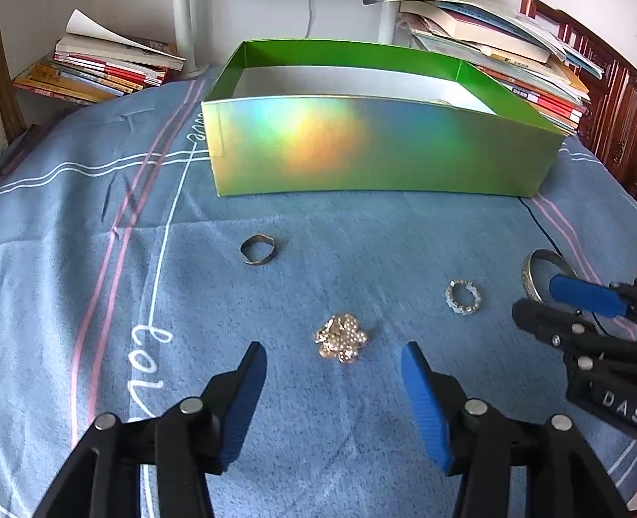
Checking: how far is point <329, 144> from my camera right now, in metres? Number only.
0.181
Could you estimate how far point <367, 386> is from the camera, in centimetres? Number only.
13.0
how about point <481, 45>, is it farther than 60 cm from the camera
no
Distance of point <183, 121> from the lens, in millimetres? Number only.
289
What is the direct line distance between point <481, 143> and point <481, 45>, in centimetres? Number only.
23.7
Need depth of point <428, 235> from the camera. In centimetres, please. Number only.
19.2
